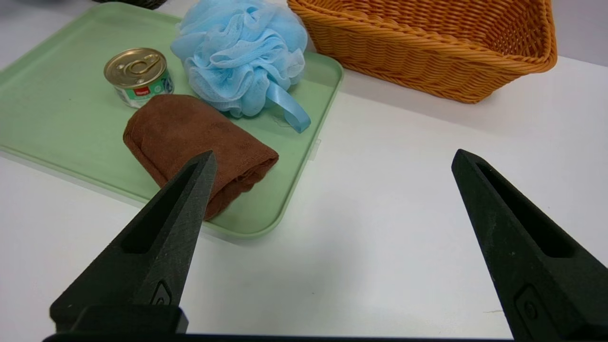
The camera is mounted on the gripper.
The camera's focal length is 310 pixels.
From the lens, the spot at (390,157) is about 0.33 metres away.
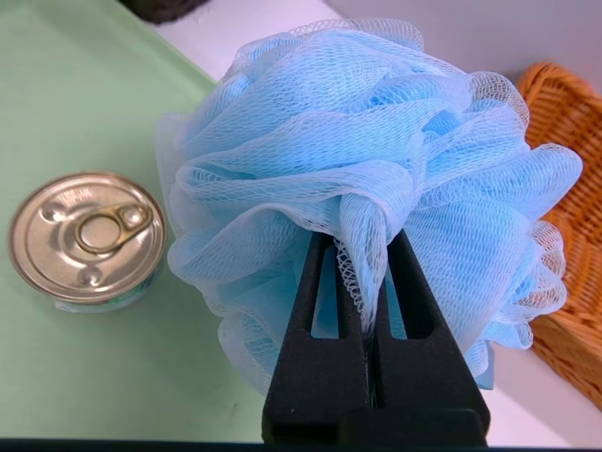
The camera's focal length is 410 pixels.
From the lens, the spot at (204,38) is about 0.31 metres away.
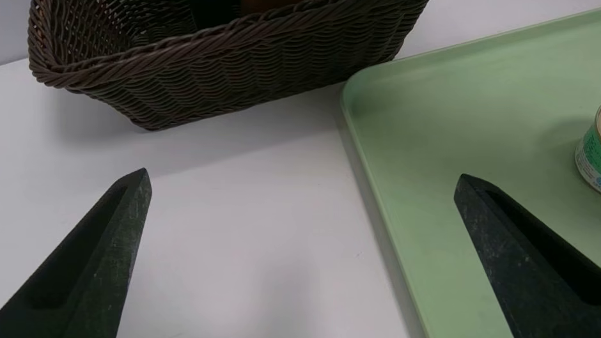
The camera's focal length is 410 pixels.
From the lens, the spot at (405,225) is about 0.28 metres away.
